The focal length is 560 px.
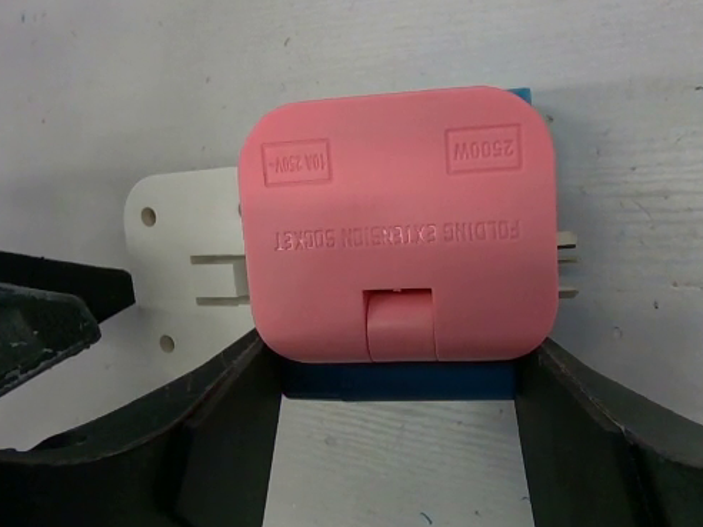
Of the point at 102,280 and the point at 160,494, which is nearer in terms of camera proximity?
the point at 160,494

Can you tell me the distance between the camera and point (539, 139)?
0.341 ft

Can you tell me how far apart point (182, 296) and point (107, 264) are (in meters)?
0.07

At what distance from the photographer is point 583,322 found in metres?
0.17

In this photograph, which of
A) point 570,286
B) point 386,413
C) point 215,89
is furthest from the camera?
point 215,89

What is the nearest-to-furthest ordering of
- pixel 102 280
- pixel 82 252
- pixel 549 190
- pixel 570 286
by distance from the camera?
pixel 549 190
pixel 570 286
pixel 102 280
pixel 82 252

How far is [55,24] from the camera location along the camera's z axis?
1.038 feet

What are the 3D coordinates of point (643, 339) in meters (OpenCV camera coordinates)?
(0.088, 0.023, 0.162)

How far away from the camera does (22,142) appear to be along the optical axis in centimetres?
32.8

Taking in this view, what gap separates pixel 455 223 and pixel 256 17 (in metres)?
0.18

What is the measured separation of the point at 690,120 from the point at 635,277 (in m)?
0.05

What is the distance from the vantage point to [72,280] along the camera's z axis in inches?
8.76

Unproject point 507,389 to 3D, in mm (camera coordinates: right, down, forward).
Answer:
(37, 30, 130)

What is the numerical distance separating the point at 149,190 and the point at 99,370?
109 mm

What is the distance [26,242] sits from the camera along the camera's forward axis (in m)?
0.32

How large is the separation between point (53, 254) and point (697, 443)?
31.7 cm

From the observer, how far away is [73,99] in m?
0.31

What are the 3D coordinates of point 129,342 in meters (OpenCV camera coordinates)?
(-0.105, 0.038, 0.277)

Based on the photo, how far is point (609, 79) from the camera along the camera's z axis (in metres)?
0.17

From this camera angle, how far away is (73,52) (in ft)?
1.01

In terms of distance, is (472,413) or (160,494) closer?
(160,494)

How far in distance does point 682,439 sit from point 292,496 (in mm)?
184

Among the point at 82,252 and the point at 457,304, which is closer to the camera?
the point at 457,304
